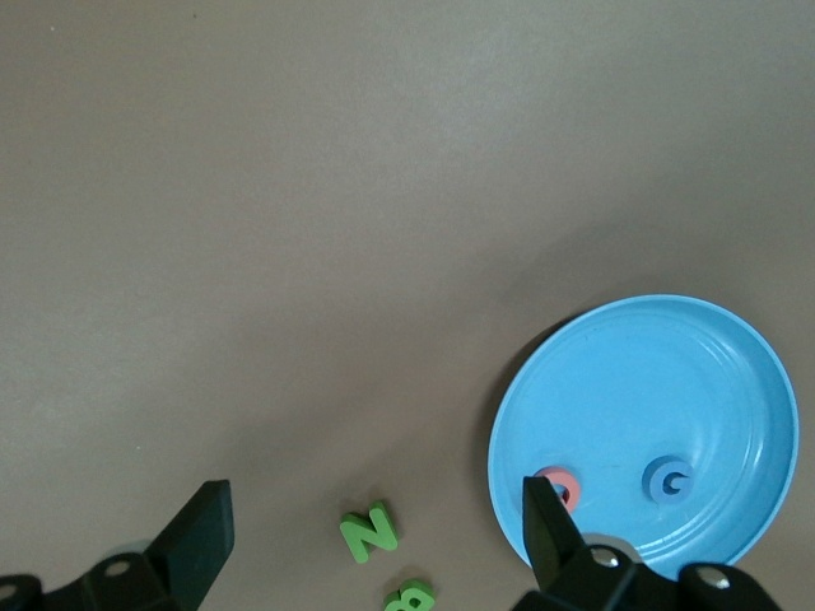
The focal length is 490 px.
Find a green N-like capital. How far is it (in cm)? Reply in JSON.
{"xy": [371, 530], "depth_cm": 30.9}
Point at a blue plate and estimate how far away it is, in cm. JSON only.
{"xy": [662, 383], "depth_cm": 31.6}
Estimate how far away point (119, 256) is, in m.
0.28
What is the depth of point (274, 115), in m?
0.28
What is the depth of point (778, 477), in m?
0.31
